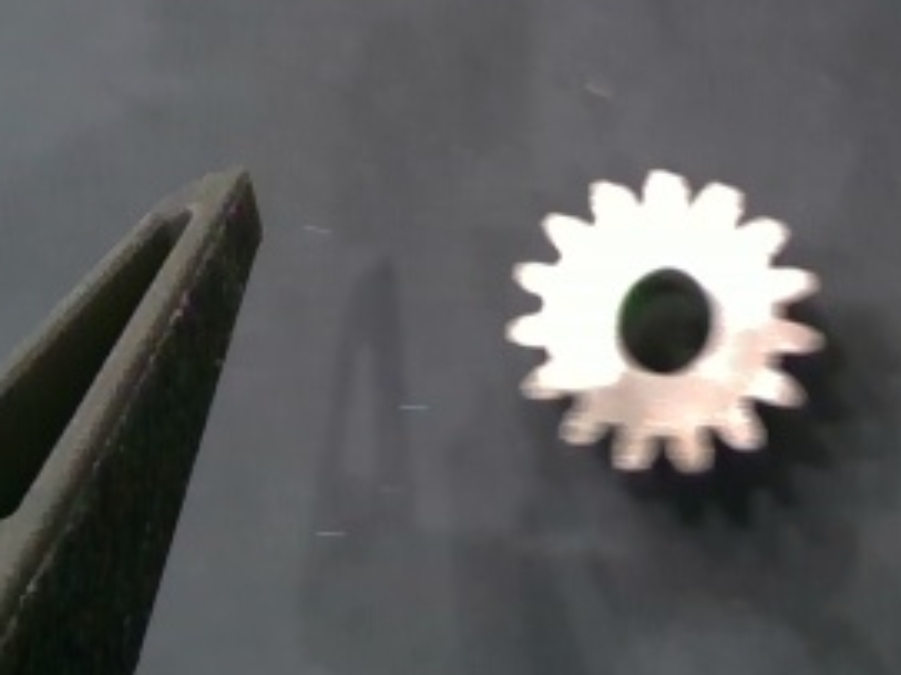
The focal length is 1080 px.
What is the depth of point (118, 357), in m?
0.092
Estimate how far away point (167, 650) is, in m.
0.173
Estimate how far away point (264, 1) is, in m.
0.186
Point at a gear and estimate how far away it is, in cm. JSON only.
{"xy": [659, 237], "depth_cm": 15.1}
